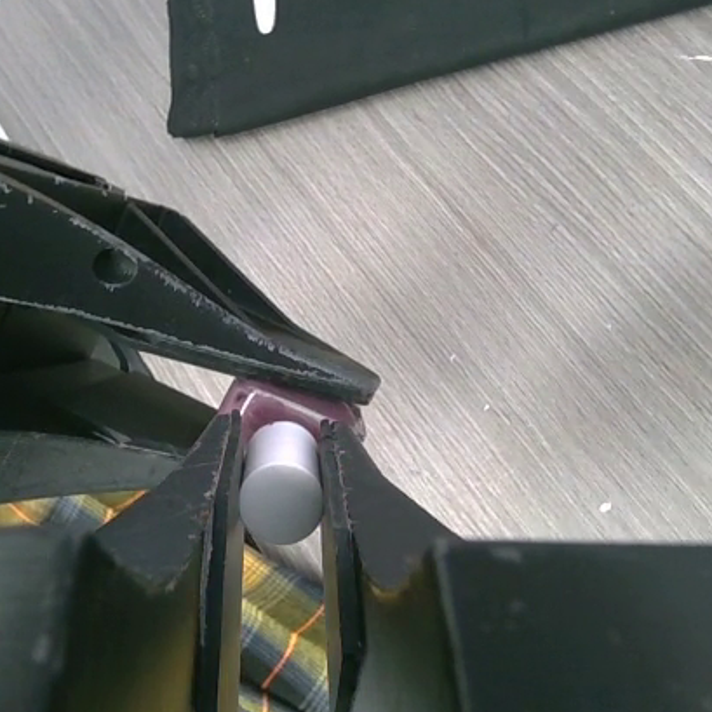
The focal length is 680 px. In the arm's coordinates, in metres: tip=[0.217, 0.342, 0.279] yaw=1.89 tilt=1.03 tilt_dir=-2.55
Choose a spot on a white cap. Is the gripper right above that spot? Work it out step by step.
White cap: pixel (281, 491)
Where the gripper would land: (483, 425)
Error right in the picture ≈ 0.011 m (measured in the arm's xy plane; from this camera angle, the point appears left of the landing spot)
Error up in the picture ≈ -0.010 m
Picture right, in the arm's axes = (cos(yaw), sin(yaw)) = (cos(1.89), sin(1.89)) = (-0.314, 0.949)
Picture up, in the arm's axes = (-sin(yaw), cos(yaw)) = (-0.949, -0.314)
Move = error right × picture right + error up × picture up = 0.011 × (-0.314, 0.949) + (-0.010) × (-0.949, -0.314) = (0.006, 0.014) m
New position = tip + move = (0.217, 0.342) + (0.006, 0.014) = (0.223, 0.356) m
Distance to move = √(0.006² + 0.014²) = 0.015 m
Lined up (within 0.02 m)? 0.015 < 0.02, so yes
